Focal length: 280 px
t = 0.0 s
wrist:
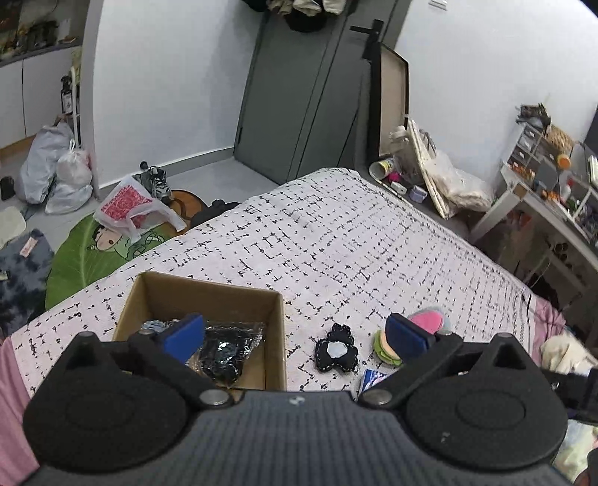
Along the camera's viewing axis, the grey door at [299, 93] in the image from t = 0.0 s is 1268mm out.
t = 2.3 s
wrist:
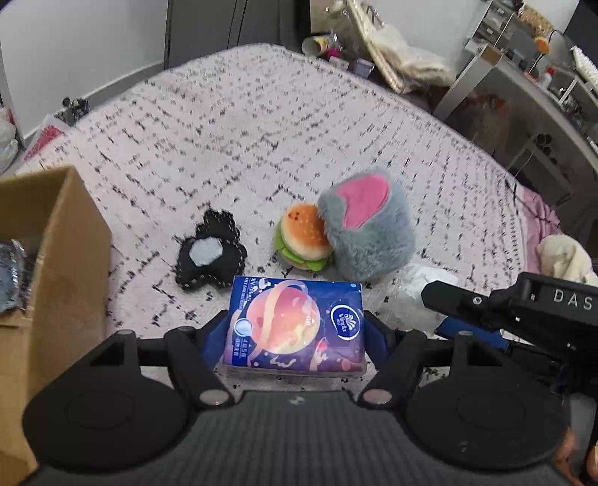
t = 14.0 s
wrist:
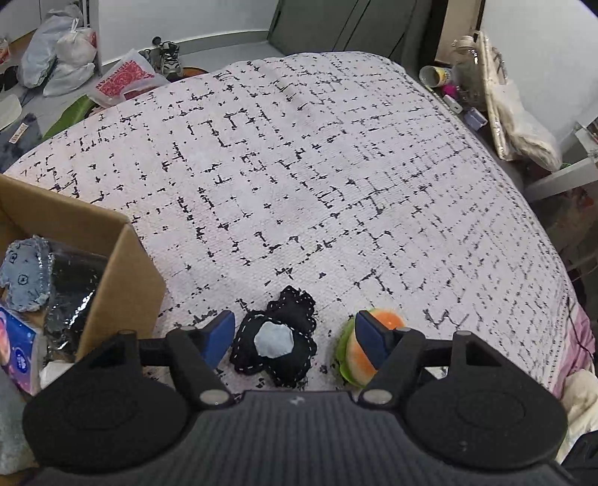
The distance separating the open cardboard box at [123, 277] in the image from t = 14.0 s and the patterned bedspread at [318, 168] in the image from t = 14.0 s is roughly 209mm.
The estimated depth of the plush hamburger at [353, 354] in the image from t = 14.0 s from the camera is 173mm.
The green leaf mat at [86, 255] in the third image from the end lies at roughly 839mm from the camera.
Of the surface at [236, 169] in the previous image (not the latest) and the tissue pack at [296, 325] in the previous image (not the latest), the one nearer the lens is the tissue pack at [296, 325] in the previous image (not the latest).
